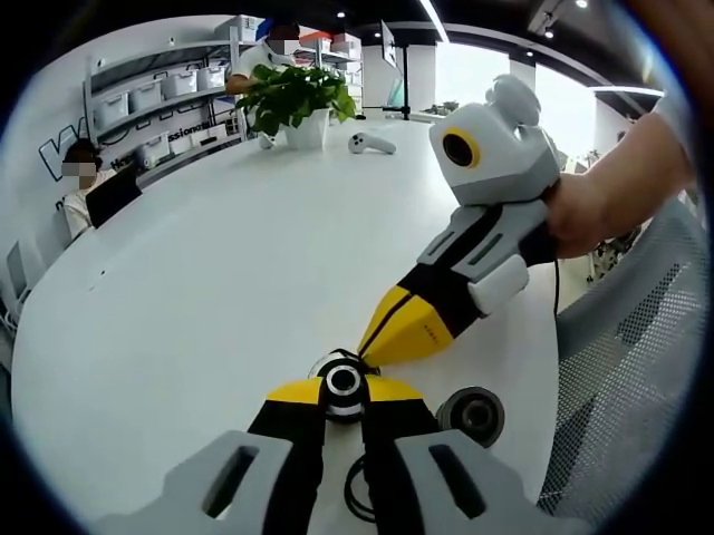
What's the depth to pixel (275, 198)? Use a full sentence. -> Pixel (275, 198) sits 360 mm from the camera.
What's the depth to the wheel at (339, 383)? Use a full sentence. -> The wheel at (339, 383) sits 124 mm from the camera.
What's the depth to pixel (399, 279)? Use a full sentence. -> Pixel (399, 279) sits 214 mm from the camera.
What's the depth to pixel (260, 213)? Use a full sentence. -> Pixel (260, 213) sits 324 mm from the camera.
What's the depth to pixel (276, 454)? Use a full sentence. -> Pixel (276, 454) sits 49 mm from the camera.
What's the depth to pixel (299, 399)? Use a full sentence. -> Pixel (299, 399) sits 85 mm from the camera.
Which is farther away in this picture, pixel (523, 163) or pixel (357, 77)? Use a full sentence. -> Of pixel (523, 163) and pixel (357, 77), the more remote from the camera is pixel (357, 77).
